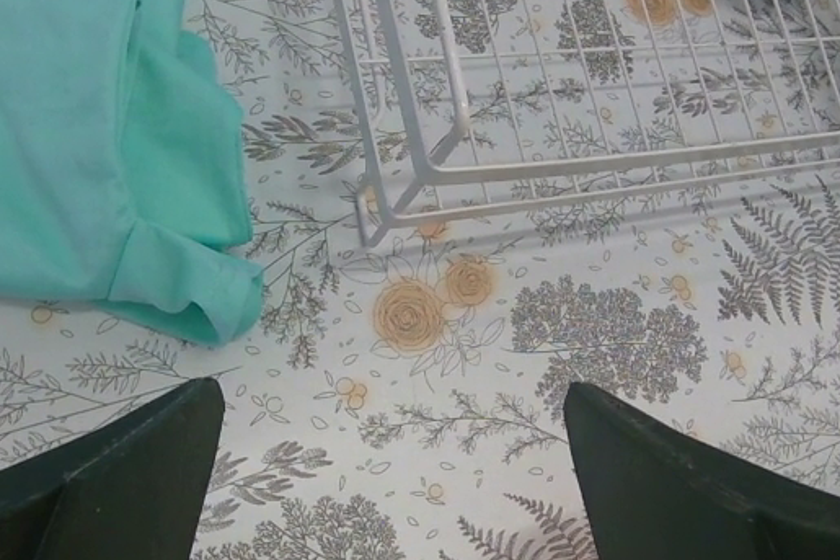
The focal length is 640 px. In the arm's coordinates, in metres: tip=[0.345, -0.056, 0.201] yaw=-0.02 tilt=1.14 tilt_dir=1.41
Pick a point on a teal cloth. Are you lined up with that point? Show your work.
Teal cloth: at (64, 147)
Where the gripper would land if lowered vertically: (292, 437)
Gap right in the image ~ -0.109 m
Gap up in the image ~ 0.117 m
Image right, in the arm's axes = (cos(yaw), sin(yaw)) = (cos(-0.02), sin(-0.02)) = (1.000, -0.020)
Image up, in the arm's axes = (-sin(yaw), cos(yaw)) = (0.020, 1.000)
Move = gap right * image right + gap up * image up = -0.109 * (1.000, -0.020) + 0.117 * (0.020, 1.000) = (-0.107, 0.119) m
Target = tip + move = (0.345, -0.056) + (-0.107, 0.119) = (0.238, 0.063) m
Distance to move = sqrt((-0.107)**2 + 0.119**2) = 0.160 m
Lined up (within 0.02 m)? 0.160 >= 0.02, so no
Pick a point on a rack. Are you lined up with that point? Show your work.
Rack: at (568, 66)
Where the gripper would land if lowered vertically: (292, 437)
Gap right in the image ~ 0.163 m
Gap up in the image ~ 0.236 m
Image right, in the arm's axes = (cos(yaw), sin(yaw)) = (cos(-0.02), sin(-0.02)) = (1.000, -0.020)
Image up, in the arm's axes = (-sin(yaw), cos(yaw)) = (0.020, 1.000)
Move = gap right * image right + gap up * image up = 0.163 * (1.000, -0.020) + 0.236 * (0.020, 1.000) = (0.168, 0.233) m
Target = tip + move = (0.345, -0.056) + (0.168, 0.233) = (0.513, 0.177) m
Distance to move = sqrt(0.168**2 + 0.233**2) = 0.287 m
Lined up (within 0.02 m)? 0.287 >= 0.02, so no
